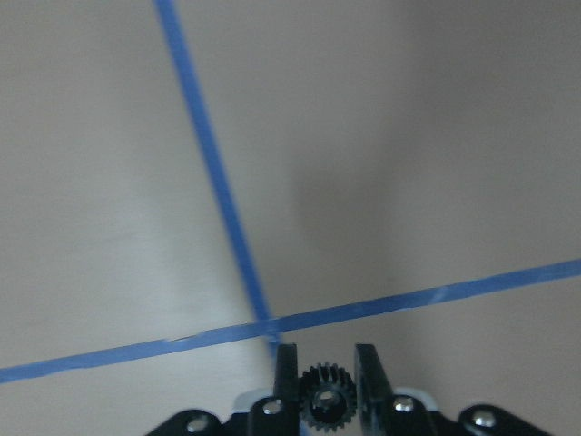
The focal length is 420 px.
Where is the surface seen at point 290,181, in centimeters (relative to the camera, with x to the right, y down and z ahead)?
(-0.1, -2.1, 23.3)

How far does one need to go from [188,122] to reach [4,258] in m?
0.138

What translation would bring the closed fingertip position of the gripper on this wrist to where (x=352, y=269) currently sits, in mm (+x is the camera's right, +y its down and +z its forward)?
(22, -29, 81)

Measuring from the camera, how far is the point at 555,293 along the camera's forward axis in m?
0.240

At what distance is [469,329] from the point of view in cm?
24.6

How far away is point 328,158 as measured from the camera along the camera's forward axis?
0.229m

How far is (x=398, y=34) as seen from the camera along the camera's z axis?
0.705 feet

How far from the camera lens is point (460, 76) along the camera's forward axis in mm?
218

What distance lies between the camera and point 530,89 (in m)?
0.218

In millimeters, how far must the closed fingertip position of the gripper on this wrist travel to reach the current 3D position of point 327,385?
10

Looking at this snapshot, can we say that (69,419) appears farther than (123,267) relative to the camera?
Yes

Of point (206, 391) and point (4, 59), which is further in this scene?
point (206, 391)

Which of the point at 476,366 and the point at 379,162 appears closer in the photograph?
the point at 379,162

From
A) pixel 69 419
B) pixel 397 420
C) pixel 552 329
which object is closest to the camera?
pixel 397 420

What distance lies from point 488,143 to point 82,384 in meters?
0.280

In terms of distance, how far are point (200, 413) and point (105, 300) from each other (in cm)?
16.8

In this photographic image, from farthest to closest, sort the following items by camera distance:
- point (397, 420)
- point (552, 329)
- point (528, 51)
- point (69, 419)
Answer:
point (69, 419) > point (552, 329) > point (528, 51) > point (397, 420)

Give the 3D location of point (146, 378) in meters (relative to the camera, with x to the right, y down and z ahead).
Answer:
(-0.091, 0.098, 0.260)

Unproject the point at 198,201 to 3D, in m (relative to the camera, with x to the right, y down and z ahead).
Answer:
(-0.053, -0.010, 0.237)

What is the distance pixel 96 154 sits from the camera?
0.766 feet

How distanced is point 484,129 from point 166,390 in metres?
0.240

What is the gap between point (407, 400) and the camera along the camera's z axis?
11.3 cm

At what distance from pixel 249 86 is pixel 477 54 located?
0.119 metres

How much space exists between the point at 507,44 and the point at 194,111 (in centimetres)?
16.6

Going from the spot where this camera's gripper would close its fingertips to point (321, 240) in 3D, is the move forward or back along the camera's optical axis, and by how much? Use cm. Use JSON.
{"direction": "forward", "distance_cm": 7.8}

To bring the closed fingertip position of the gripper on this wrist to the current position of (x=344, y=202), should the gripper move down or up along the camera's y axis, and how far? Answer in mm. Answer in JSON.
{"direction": "up", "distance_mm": 67}

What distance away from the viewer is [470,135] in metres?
0.224
